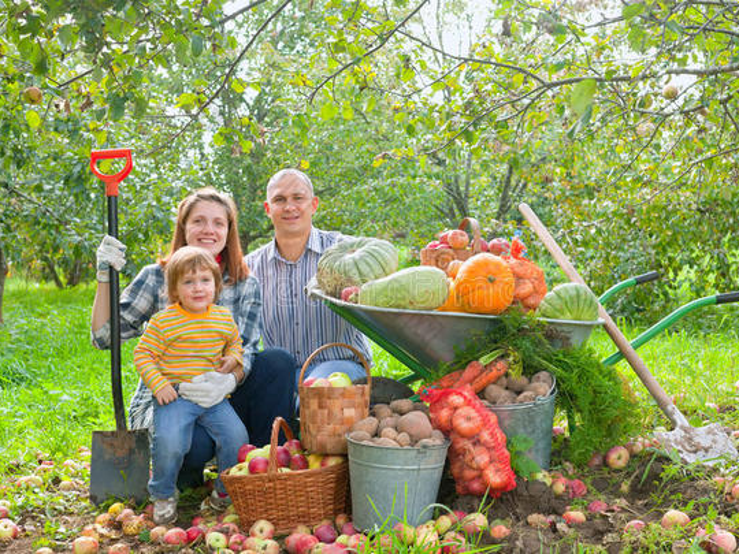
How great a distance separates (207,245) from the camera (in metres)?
3.40

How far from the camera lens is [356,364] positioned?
3.62m

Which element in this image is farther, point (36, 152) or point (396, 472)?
point (36, 152)

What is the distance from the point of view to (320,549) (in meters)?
2.43

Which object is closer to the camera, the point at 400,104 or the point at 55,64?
the point at 55,64

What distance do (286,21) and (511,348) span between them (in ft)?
37.4

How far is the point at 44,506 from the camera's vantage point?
3223mm

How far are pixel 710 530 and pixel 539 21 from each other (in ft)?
6.36

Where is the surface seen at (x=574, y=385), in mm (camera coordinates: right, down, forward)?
(836, 442, 2971)

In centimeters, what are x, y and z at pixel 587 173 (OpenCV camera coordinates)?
(254, -121, 847)

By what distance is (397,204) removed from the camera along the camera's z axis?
31.2 feet

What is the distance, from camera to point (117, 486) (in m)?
3.24

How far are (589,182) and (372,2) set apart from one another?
357 cm

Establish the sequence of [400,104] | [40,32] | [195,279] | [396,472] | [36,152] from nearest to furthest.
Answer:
[40,32] < [396,472] < [195,279] < [400,104] < [36,152]

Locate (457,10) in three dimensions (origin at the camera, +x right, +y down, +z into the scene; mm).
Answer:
(1235, -3732, 10190)

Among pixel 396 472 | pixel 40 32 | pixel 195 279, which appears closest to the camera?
pixel 40 32

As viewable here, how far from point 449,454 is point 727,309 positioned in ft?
16.8

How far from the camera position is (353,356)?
12.4ft

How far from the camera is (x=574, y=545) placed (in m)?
2.40

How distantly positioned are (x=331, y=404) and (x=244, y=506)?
0.50m

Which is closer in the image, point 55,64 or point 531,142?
point 55,64

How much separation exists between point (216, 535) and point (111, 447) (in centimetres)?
90

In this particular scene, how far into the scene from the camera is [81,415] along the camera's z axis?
4.86 metres
